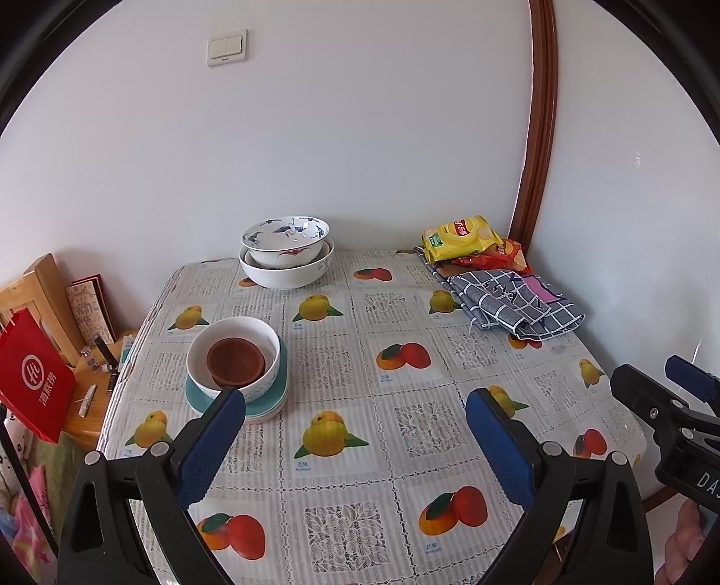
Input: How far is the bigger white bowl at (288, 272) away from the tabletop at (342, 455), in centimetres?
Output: 31.5 cm.
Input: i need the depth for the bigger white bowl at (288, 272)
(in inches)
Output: 18.7 in.
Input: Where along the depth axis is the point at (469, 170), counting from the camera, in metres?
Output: 0.626 m.
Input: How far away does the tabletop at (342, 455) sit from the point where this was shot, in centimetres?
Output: 29.3 cm.
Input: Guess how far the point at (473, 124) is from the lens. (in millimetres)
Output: 546 mm.
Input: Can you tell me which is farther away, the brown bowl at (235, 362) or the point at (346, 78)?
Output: The point at (346, 78).
